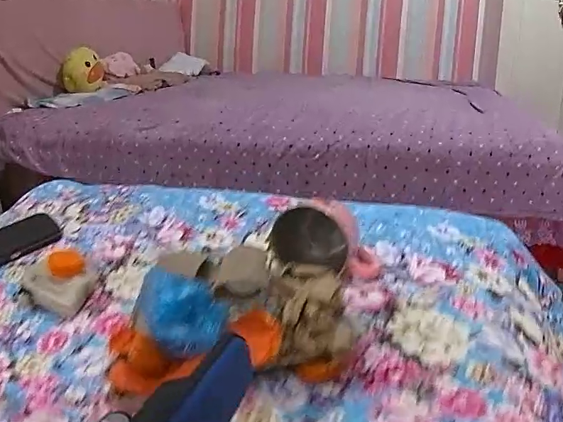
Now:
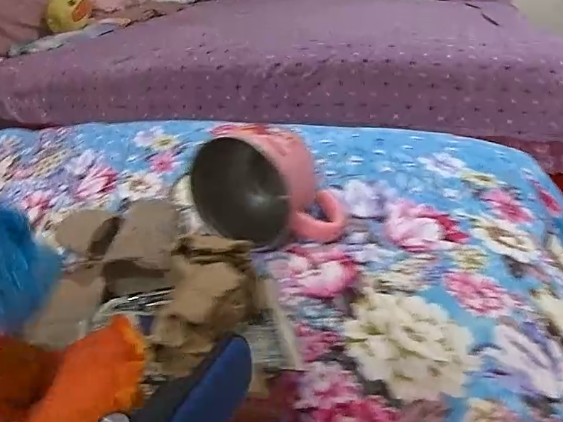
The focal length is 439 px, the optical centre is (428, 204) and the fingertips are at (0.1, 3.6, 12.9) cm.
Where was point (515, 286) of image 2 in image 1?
[495, 306]
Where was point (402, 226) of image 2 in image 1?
[419, 270]
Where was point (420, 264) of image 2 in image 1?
[433, 292]
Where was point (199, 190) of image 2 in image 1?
[277, 242]
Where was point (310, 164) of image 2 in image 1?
[355, 227]
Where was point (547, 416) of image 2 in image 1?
[516, 372]
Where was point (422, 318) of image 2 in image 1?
[437, 321]
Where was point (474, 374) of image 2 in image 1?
[470, 350]
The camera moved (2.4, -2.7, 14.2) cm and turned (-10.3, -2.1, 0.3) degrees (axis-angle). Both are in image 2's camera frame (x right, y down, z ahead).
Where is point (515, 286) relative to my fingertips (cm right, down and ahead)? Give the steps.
In image 1: (495, 306)
Lens distortion: small
With the camera's turn undone = (495, 306) rotated by (10.3, 2.1, -0.3) degrees = (510, 225)
Disparity in y = 225 - 286 = -61 px
Pixels from centre = 225 - 204 = 21 px
Depth = (focal length × move down - pixels from centre × move ahead) / disparity = (439 × (-2.7) - 21 × 14.2) / (-61) = (-1185.3 - 298.2) / (-61) = -1483.5 / (-61) = 24.3 cm
Right of the camera ≈ 5.0 cm
Down from the camera ≈ 4.7 cm
Offset = (right, down, depth) - fingertips = (5.0, 4.7, 24.3) - (0.1, 3.6, 12.9) = (4.9, 1.1, 11.4) cm
Between the fingers? no
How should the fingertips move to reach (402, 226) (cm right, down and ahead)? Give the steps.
In image 1: (419, 270)
Lens distortion: small
With the camera's turn undone = (419, 270) rotated by (10.3, 2.1, -0.3) degrees = (435, 191)
Disparity in y = 191 - 226 = -35 px
Pixels from centre = 191 - 204 = -13 px
Depth = (focal length × move down - pixels from centre × move ahead) / disparity = (439 × (-2.7) - (-13) × 14.2) / (-35) = (-1185.3 - (-184.6)) / (-35) = -1000.7 / (-35) = 28.6 cm
Right of the camera = (x - centre x) × depth / focal length = (402 - 428) × 28.6 / 439 = -1.7 cm
Down from the camera = (y - centre y) × depth / focal length = (226 - 204) × 28.6 / 439 = 1.4 cm
Offset = (right, down, depth) - fingertips = (-1.7, 1.4, 28.6) - (0.1, 3.6, 12.9) = (-1.8, -2.2, 15.7) cm
Between the fingers? no
